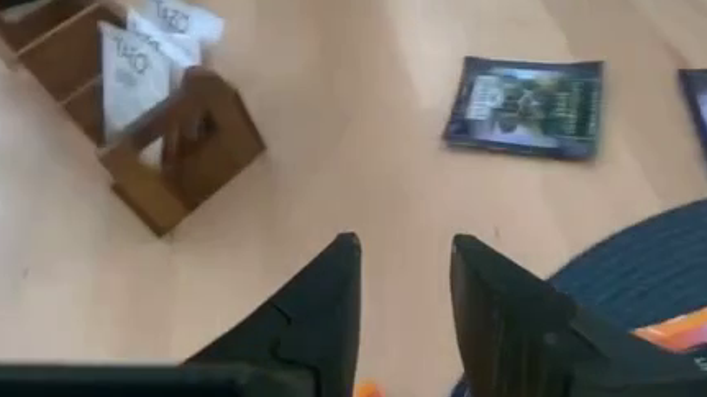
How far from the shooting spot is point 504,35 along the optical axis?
0.322 meters

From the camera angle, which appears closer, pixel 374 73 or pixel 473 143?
pixel 473 143

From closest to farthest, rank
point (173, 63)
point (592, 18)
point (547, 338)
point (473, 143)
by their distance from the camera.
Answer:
point (547, 338)
point (173, 63)
point (473, 143)
point (592, 18)

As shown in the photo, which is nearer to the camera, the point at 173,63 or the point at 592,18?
the point at 173,63

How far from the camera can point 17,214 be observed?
32.4cm

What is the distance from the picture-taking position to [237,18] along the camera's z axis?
39.4 cm

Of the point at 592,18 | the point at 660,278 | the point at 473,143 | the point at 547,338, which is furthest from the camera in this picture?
the point at 592,18

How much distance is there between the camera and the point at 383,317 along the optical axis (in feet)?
0.780

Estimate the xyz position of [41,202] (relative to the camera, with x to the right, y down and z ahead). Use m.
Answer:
(-0.191, 0.002, 0.326)

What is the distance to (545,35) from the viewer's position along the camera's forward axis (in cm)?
31.5

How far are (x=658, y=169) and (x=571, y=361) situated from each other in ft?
0.736

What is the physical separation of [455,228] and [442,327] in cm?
4.9

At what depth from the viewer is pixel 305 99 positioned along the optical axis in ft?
1.077

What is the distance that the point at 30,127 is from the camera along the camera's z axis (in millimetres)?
372

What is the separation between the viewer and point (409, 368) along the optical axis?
8.77 inches

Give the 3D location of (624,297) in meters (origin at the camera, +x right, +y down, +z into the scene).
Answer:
(0.111, 0.040, 0.218)

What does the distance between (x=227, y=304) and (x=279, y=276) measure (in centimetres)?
2.8

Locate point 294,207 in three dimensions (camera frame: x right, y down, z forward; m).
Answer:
(-0.031, 0.005, 0.283)

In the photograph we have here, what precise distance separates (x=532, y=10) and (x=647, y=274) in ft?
0.609

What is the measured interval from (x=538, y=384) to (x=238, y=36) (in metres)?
0.358

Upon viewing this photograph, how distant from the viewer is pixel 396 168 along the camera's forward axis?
28.3 cm

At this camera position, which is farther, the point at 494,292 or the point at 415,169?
the point at 415,169
